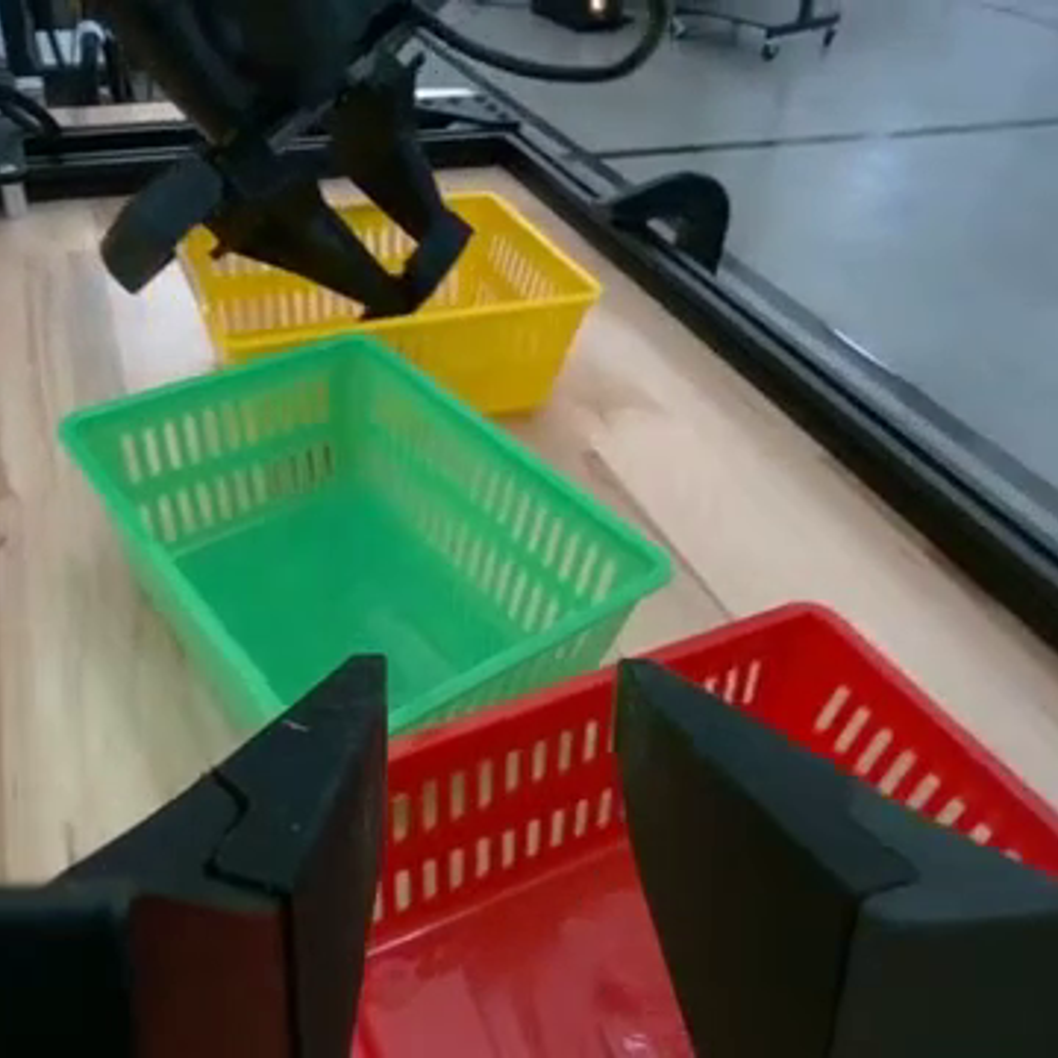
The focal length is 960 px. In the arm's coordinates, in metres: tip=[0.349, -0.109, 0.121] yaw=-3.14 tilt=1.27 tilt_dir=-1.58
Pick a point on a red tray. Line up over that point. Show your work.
Red tray: pixel (803, 662)
Going straight down, the gripper lands: below the picture
Offset right in the picture ≈ 0.091 m
Offset up in the picture ≈ 0.095 m
Picture right, in the arm's axes = (cos(yaw), sin(yaw)) = (cos(-3.14), sin(-3.14)) = (-1.000, -0.002)
Picture up, in the arm's axes = (-sin(yaw), cos(yaw)) = (0.002, -1.000)
Move = offset right · picture right + offset up · picture up = 0.091 · (-1.000, -0.002) + 0.095 · (0.002, -1.000) = (-0.091, -0.095) m
New position = tip + move = (0.349, -0.109) + (-0.091, -0.095) = (0.258, -0.204) m
Length of the move = √((-0.091)² + (-0.095)²) = 0.132 m
Lined up before moving (within 0.02 m)? 0.132 ≥ 0.02, so no
